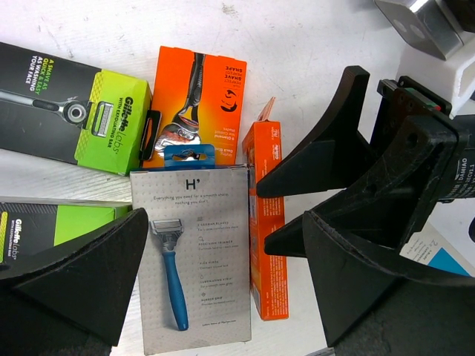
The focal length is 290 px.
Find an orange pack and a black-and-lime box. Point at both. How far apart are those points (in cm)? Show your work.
Orange pack: pixel (198, 93), depth ≈ 32.4 cm
Black-and-lime box: pixel (70, 111), depth ≈ 27.3 cm
Difference across the image ≈ 11.9 cm
Depth difference = 32.4 − 27.3 = 5.1 cm
Total distance = √(difference across the image² + depth difference²) = √(11.9² + 5.1²) = 12.9 cm
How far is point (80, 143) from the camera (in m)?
0.27
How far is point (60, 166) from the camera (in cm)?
31.9
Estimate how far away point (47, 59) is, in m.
0.27
